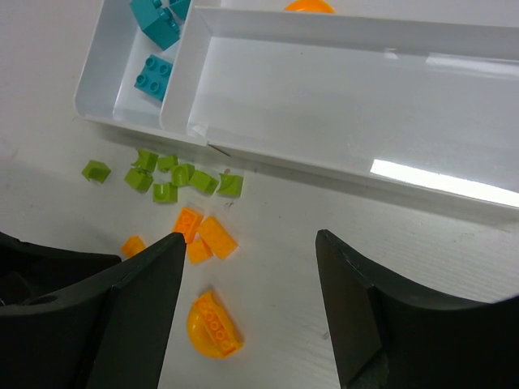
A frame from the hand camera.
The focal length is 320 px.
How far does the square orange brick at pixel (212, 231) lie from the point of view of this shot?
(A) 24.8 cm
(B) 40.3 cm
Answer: (A) 24.8 cm
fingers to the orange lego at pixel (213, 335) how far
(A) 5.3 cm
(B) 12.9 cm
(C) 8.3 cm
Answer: (B) 12.9 cm
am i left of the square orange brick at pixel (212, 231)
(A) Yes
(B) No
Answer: (B) No
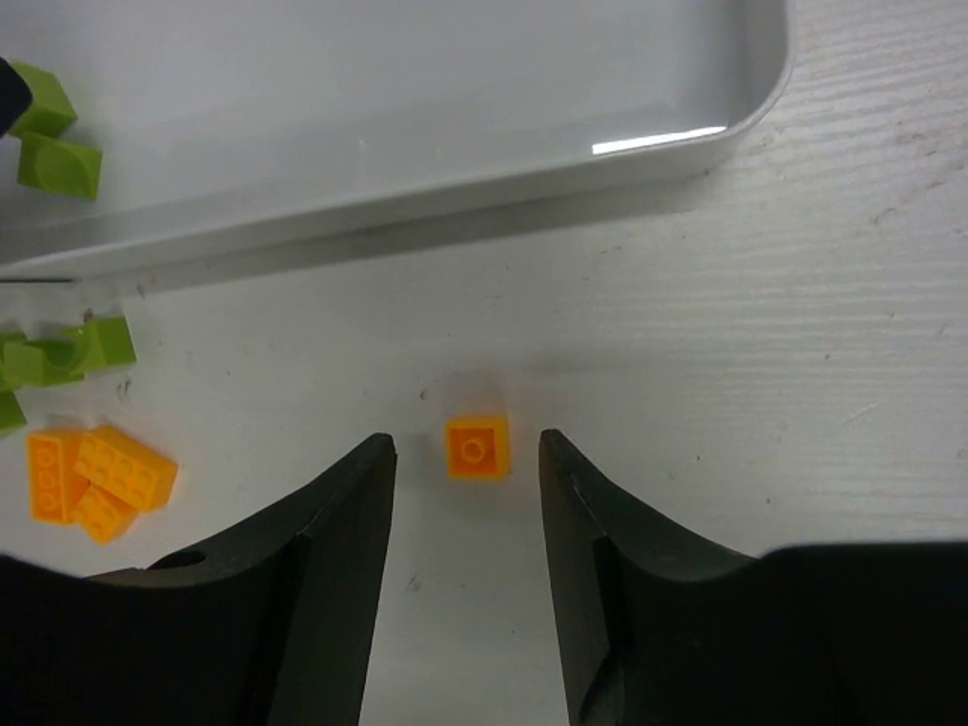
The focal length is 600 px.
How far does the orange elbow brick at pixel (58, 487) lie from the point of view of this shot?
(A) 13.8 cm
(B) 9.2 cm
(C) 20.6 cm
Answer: (C) 20.6 cm
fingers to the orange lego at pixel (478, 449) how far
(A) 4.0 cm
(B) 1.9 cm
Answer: (B) 1.9 cm
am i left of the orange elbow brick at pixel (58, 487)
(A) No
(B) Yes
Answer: (A) No
